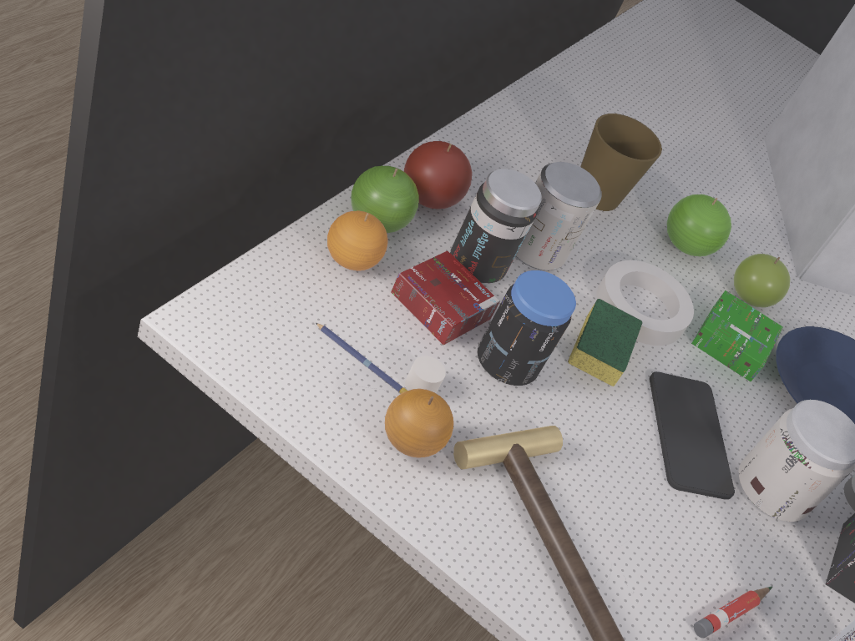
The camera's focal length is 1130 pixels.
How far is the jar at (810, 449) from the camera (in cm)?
114.8
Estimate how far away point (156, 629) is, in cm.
167.6
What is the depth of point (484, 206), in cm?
119.8
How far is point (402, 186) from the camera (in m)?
1.229
